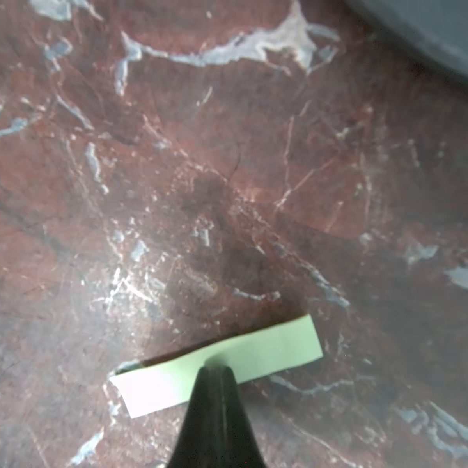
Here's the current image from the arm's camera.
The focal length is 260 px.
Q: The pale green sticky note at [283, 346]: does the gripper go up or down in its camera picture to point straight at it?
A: Direction: up.
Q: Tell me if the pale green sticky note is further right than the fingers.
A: yes
